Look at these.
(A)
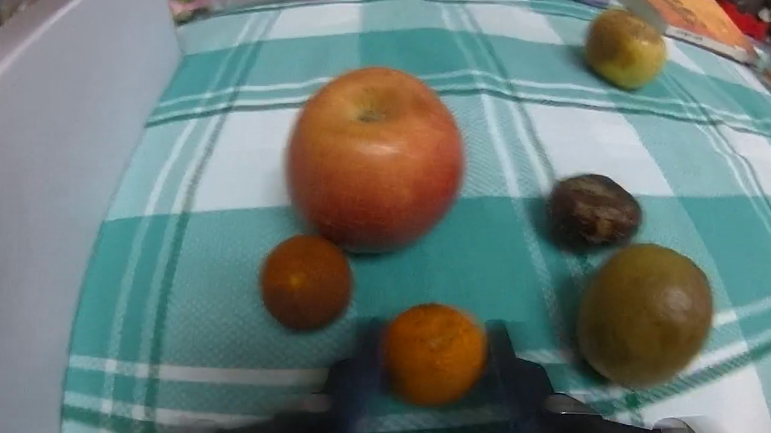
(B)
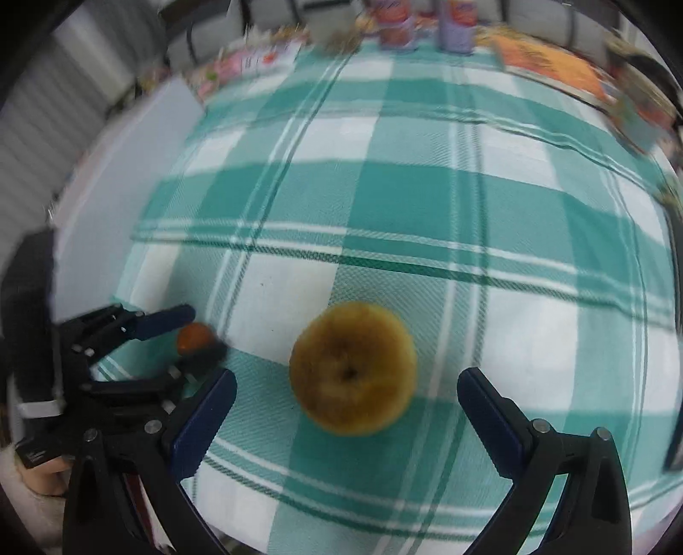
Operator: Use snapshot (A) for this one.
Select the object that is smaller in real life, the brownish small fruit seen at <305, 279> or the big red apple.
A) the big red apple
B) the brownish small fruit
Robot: B
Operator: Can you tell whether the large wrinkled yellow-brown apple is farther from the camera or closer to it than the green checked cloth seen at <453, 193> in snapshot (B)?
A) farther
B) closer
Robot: B
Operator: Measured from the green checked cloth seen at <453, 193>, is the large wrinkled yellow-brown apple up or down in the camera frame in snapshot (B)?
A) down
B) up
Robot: A
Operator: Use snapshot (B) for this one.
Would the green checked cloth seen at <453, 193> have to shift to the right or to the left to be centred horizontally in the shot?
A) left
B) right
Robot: A
